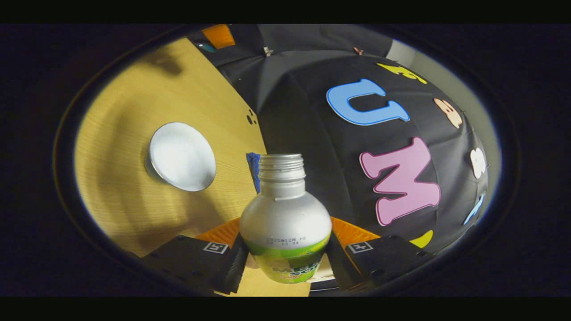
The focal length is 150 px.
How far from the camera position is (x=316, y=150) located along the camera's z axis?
58.0 cm

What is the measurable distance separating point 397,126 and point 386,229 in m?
0.464

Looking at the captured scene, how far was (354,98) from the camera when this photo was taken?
0.529m

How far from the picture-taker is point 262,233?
0.086 metres

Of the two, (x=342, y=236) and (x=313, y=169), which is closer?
(x=342, y=236)

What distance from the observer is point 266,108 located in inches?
27.65

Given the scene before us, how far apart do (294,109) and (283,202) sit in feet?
2.206

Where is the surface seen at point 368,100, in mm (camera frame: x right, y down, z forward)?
(396, -387, 502)

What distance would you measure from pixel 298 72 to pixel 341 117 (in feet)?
1.376

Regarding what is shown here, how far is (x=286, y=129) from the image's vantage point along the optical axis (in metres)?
0.655

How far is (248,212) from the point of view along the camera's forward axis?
0.324 ft

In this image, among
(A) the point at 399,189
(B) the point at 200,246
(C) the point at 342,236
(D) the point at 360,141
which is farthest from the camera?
(D) the point at 360,141

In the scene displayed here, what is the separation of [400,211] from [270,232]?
0.538 m

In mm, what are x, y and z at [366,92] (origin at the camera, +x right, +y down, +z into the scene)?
(402, -440, 506)

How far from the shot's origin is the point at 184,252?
2.38 inches

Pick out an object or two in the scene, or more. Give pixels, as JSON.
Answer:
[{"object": "teacup", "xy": [182, 156]}, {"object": "blue cloth", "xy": [254, 172]}]

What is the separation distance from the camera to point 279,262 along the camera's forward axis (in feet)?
0.288

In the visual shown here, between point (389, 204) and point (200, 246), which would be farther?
point (389, 204)
